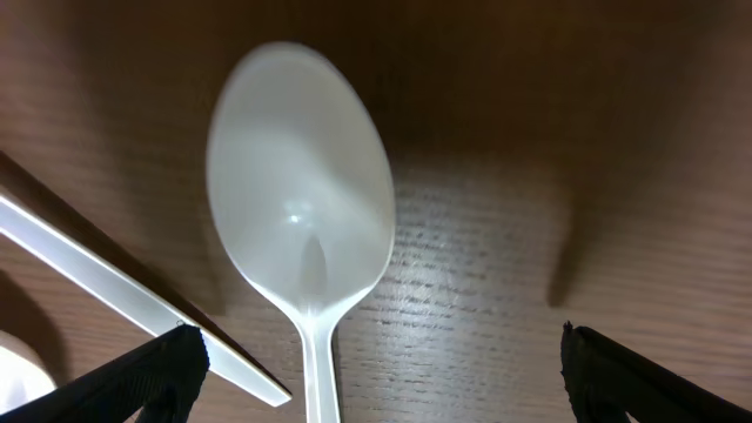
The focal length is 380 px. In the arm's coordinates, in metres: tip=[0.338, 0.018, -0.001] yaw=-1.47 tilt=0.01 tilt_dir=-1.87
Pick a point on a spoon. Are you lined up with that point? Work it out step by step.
Spoon: at (301, 192)
Where the gripper would land: (374, 313)
Offset right in the picture ≈ -0.017 m
Offset up in the picture ≈ 0.038 m
Picture right, in the arm's axes = (cos(yaw), sin(yaw)) = (cos(-1.47), sin(-1.47)) = (0.101, -0.995)
Picture up, in the arm's axes = (-sin(yaw), cos(yaw)) = (0.995, 0.101)
Move = offset right · picture right + offset up · picture up = -0.017 · (0.101, -0.995) + 0.038 · (0.995, 0.101) = (0.036, 0.021) m
Target = tip + move = (0.338, 0.018) + (0.036, 0.021) = (0.374, 0.039) m
Distance to move = √(0.036² + 0.021²) = 0.042 m
Lined up (within 0.02 m)? 0.042 ≥ 0.02, so no
